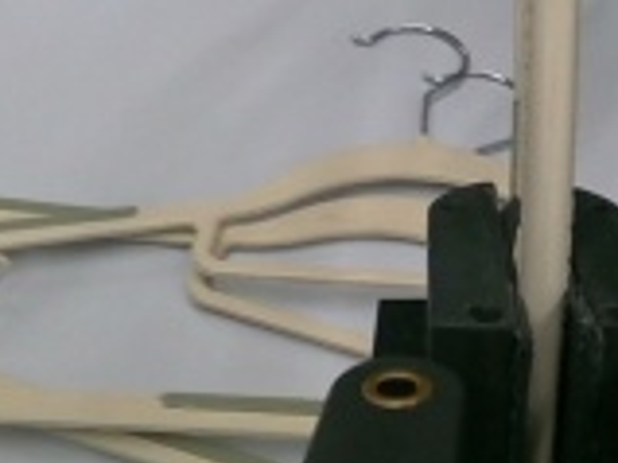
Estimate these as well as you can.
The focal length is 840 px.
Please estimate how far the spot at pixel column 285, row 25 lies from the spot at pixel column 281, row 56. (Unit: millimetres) My estimate is 23 millimetres.
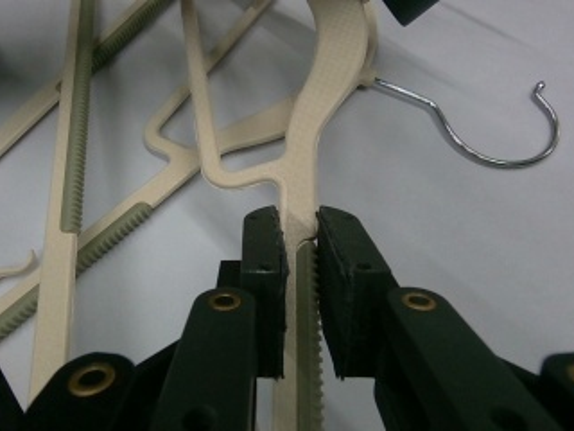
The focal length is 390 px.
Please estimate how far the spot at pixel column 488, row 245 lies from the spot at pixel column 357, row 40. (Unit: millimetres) My estimate is 85 millimetres.
